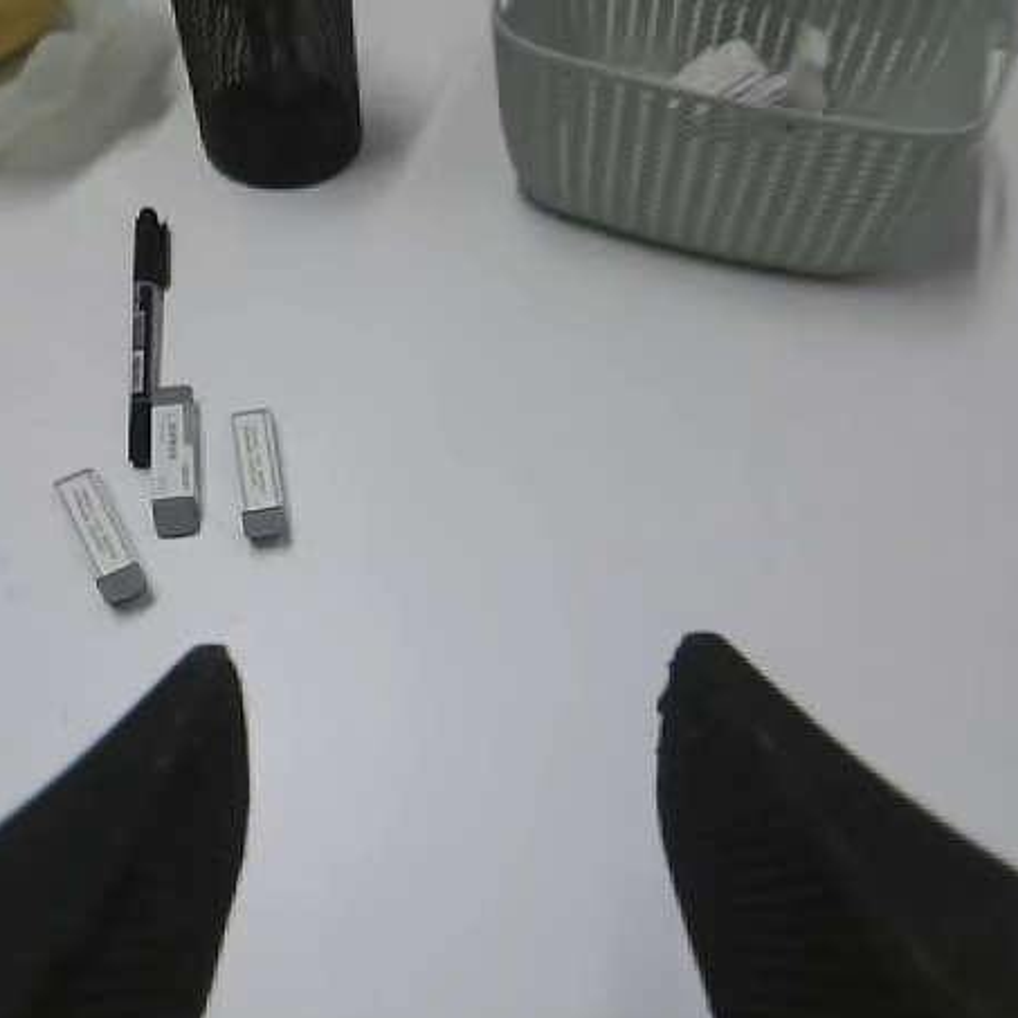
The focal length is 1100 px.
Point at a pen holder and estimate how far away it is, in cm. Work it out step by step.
Location: (273, 93)
Opposite edges: (194, 97), (357, 85)
Apparent size = sqrt((357 - 194)^2 + (97 - 85)^2) = 163 px
Actual size: about 7.1 cm
Distance from the camera = focal length * actual size / apparent size = 1100 * 7.1 / 163 = 47.9 cm
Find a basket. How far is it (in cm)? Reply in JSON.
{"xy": [742, 158], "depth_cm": 43.2}
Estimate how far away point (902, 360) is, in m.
0.457
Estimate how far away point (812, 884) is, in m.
0.078
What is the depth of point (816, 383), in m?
0.448
